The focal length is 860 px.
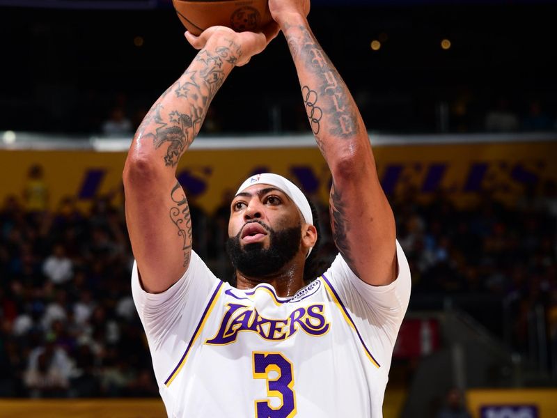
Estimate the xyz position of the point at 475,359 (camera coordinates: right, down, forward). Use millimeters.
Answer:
(2476, 1898, 10828)

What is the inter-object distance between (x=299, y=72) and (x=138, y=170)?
66 centimetres

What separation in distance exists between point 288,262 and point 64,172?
11875mm

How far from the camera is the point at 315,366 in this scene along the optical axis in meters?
2.77

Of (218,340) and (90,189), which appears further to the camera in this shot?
(90,189)

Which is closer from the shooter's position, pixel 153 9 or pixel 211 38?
pixel 211 38

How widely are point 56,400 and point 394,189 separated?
290 inches

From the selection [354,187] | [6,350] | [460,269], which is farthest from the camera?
[460,269]

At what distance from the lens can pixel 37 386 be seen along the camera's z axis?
10.1m

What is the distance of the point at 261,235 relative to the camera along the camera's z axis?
3012 millimetres

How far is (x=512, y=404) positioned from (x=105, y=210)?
22.7 feet

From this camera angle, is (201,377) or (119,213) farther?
(119,213)

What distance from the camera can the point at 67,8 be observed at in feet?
38.8

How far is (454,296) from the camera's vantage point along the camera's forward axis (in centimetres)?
1173

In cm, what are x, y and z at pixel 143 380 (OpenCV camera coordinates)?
(-159, 202, 1015)

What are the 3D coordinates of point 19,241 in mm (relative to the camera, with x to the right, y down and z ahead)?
(-3865, 484, 12852)

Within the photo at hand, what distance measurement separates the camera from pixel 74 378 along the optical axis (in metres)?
10.2

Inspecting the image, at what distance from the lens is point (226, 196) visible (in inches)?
533

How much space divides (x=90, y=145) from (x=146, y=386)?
223 inches

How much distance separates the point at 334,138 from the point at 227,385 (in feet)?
2.81

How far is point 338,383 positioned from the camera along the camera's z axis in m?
2.76

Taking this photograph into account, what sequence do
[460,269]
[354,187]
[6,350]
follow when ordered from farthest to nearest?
[460,269] > [6,350] > [354,187]

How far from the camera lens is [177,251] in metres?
2.75
